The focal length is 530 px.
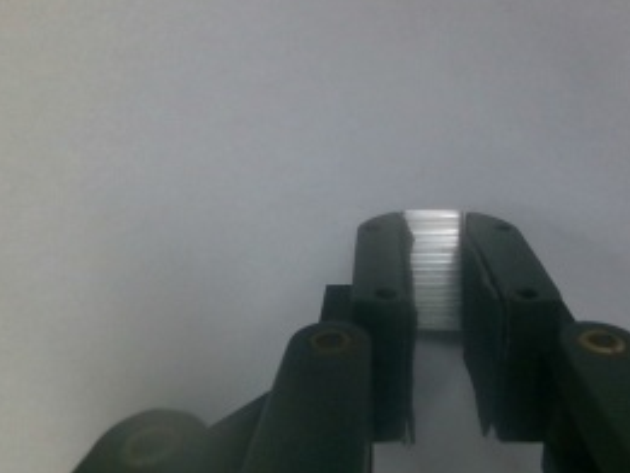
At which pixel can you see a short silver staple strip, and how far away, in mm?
(433, 266), 93 mm

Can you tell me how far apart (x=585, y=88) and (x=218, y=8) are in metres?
0.091

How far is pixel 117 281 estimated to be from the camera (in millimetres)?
126

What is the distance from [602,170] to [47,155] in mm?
131

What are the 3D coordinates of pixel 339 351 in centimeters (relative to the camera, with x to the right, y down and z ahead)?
(0.3, 1.4, 6.5)

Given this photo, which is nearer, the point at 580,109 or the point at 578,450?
the point at 578,450

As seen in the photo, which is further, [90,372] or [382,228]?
[90,372]

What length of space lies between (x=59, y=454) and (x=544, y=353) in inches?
4.18

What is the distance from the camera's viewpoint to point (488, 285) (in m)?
0.073

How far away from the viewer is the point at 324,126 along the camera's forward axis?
123 mm

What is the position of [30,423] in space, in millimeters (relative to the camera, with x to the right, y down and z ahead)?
(-62, 41, 125)

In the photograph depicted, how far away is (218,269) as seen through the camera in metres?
0.122

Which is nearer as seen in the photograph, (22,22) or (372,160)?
(372,160)

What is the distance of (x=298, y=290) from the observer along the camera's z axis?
0.117 meters

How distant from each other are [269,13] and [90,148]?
0.179 feet

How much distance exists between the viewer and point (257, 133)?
12.6 cm

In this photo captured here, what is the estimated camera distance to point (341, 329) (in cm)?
6.9

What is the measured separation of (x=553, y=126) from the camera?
0.366 feet
